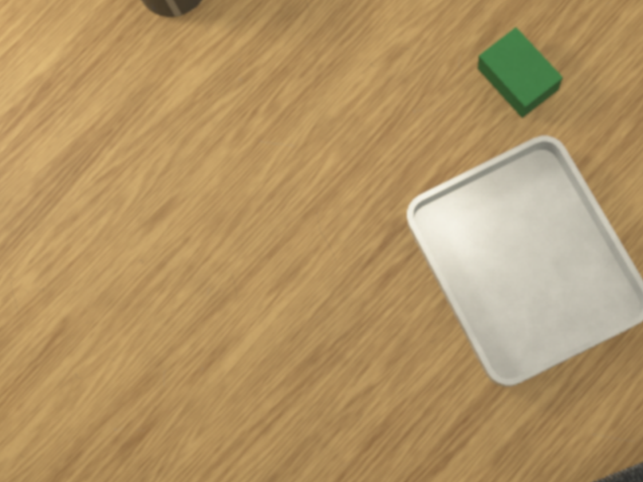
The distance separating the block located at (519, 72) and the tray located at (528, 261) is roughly 14.9cm.
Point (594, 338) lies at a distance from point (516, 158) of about 15.2cm.
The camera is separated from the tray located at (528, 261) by 70.9cm.
